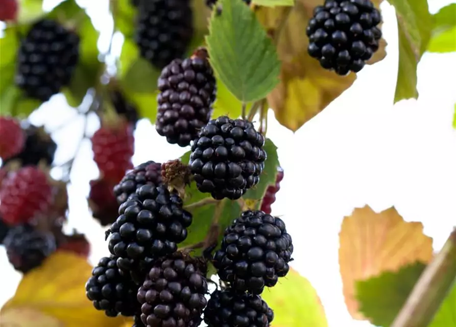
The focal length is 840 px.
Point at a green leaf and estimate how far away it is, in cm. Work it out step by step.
Position in the image: (225, 204)
Opposite edges: (181, 244), (278, 162)
Apparent span = sqrt((278 - 181)^2 + (244 - 162)^2) = 127 px
Physical span ≈ 3.5 cm
Distance = focal length * physical span / apparent span = 840 * 3.5 / 127 = 23.1 cm
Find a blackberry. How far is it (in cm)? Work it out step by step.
Position in the image: (185, 98)
Opposite edges: (173, 143), (199, 48)
Apparent span = sqrt((199 - 173)^2 + (143 - 48)^2) = 98 px
Physical span ≈ 2.9 cm
Distance = focal length * physical span / apparent span = 840 * 2.9 / 98 = 24.9 cm
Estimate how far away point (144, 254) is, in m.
0.209
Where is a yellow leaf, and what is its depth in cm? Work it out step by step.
Position in the image: (378, 248)
Opposite edges: (341, 275), (420, 223)
Apparent span = sqrt((420 - 341)^2 + (275 - 223)^2) = 95 px
Physical span ≈ 3.4 cm
Distance = focal length * physical span / apparent span = 840 * 3.4 / 95 = 30.1 cm
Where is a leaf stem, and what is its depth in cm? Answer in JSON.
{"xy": [201, 203], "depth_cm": 22.7}
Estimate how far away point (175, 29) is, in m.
0.345
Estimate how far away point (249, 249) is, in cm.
20.9
